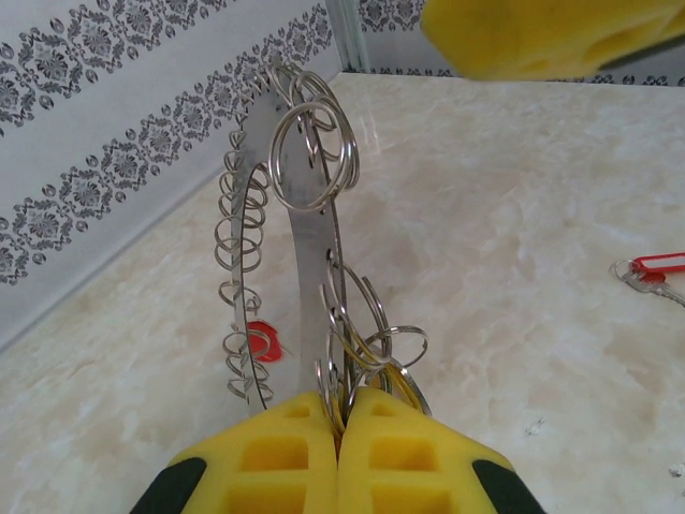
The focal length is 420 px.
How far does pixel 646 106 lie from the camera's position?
18.05 inches

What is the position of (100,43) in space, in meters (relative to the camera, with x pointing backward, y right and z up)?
(-0.484, -0.282, 0.249)

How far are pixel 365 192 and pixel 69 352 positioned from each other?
0.357 metres

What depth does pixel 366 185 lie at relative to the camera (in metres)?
0.493

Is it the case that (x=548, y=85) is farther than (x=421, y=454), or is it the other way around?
(x=548, y=85)

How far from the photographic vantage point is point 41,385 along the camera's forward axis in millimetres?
403

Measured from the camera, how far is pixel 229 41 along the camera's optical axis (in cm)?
60.7

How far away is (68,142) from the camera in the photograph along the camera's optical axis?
48.3 centimetres

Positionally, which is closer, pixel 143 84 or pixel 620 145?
pixel 620 145

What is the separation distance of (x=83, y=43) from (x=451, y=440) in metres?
0.577

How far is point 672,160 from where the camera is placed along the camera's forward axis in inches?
15.53

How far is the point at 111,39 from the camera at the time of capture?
1.609ft

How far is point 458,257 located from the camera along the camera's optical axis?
0.381 metres

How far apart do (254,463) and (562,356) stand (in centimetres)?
28.0

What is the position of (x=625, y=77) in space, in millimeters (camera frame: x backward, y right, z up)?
(-547, 365, 231)

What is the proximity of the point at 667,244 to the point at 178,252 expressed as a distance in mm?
478

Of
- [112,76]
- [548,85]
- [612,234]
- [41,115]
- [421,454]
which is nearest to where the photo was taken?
[421,454]
